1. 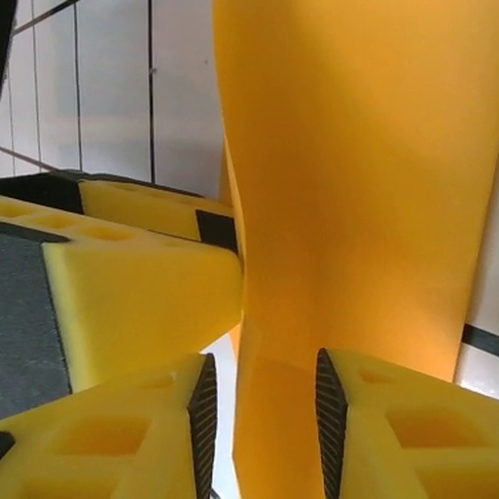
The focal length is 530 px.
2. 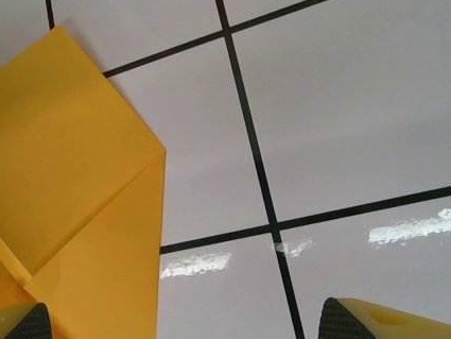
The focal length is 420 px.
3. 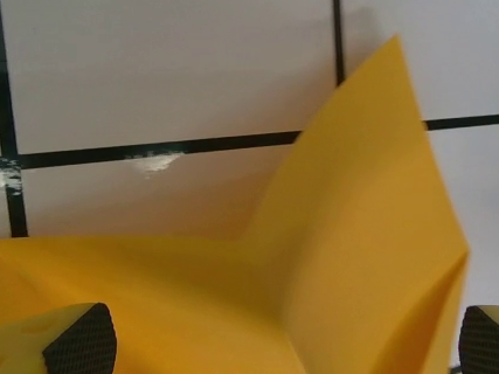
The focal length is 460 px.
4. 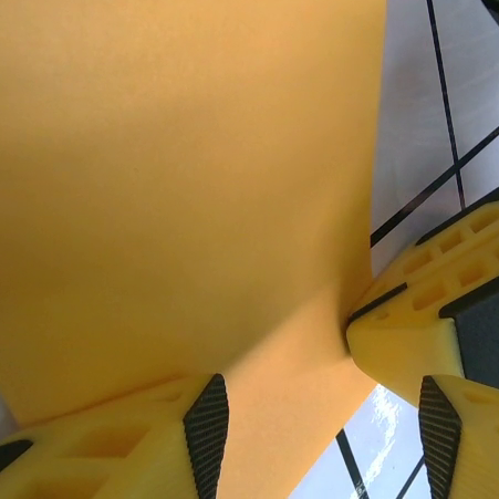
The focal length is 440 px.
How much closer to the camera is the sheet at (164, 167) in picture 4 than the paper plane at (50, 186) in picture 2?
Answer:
13.0 cm
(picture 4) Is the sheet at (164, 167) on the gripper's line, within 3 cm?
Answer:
nope
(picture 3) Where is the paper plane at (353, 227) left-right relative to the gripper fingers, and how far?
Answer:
2.3 cm to the right
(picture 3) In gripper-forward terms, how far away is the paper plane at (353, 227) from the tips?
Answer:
6.4 cm
